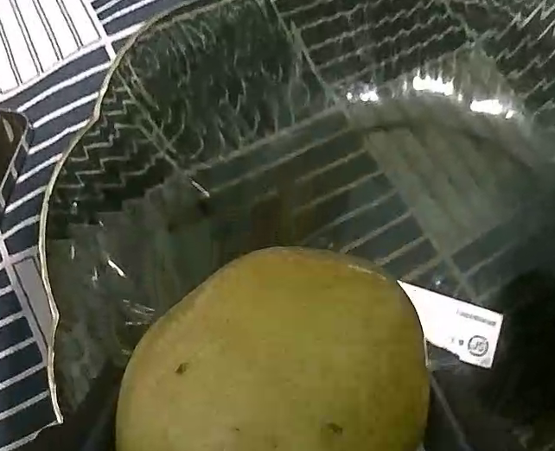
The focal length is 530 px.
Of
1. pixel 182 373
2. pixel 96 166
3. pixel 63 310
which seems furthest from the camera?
pixel 96 166

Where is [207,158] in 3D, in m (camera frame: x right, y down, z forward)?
(-0.026, -0.025, 0.197)

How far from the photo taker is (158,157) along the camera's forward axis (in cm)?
19.4

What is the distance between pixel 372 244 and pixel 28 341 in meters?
0.128

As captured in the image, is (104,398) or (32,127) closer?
(104,398)

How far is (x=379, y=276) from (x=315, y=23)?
149 millimetres

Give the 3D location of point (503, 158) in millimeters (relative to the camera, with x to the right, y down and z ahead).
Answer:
(94, -28, 206)

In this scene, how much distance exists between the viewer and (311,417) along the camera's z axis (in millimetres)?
77

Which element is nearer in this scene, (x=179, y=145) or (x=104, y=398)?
(x=104, y=398)

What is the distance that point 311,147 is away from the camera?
0.202 metres

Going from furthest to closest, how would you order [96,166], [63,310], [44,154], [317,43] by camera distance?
[317,43] > [44,154] > [96,166] > [63,310]

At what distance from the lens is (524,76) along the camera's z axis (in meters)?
0.212

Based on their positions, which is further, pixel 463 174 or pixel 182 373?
pixel 463 174

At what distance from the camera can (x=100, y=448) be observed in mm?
84

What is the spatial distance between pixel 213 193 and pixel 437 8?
0.133 m

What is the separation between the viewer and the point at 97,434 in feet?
0.278

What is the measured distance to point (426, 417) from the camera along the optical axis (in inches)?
3.80

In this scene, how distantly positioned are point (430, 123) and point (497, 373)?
0.103 meters

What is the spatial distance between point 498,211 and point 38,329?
0.588 ft

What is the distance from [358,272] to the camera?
4.04 inches

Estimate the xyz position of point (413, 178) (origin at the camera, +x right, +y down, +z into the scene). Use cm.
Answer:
(5.3, -1.8, 20.1)

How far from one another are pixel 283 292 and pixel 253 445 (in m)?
0.028

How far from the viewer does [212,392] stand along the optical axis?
0.257 feet
